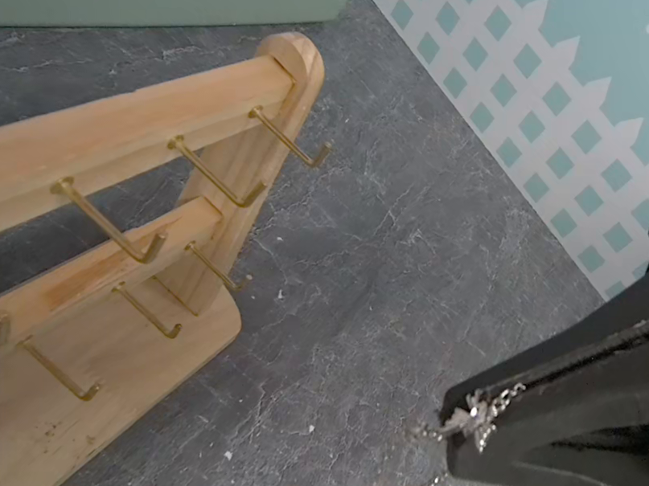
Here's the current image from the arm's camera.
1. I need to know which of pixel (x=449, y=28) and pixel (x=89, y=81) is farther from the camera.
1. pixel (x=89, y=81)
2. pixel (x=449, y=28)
2. pixel (x=449, y=28)
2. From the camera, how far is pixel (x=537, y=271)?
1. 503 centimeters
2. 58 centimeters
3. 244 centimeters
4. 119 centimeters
2. 58 centimeters
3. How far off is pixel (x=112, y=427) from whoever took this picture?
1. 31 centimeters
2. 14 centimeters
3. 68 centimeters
1. 31 centimeters
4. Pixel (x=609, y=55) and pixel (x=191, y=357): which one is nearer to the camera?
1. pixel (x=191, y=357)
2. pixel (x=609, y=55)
1. pixel (x=191, y=357)
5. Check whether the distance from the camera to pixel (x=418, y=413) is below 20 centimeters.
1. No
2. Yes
1. No
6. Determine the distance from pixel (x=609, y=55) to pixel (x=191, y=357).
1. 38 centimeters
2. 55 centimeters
2. 55 centimeters
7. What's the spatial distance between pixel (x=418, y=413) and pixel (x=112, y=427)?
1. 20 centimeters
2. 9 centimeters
1. 20 centimeters
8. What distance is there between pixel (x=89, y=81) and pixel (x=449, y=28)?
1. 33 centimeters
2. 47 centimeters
2. 47 centimeters
